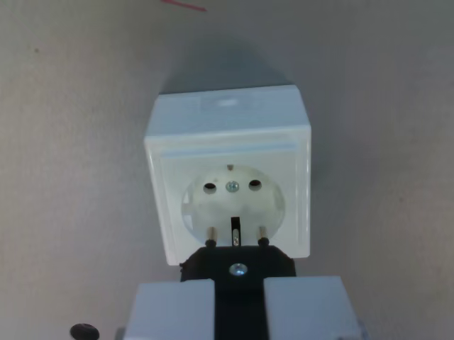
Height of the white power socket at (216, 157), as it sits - 52 millimeters
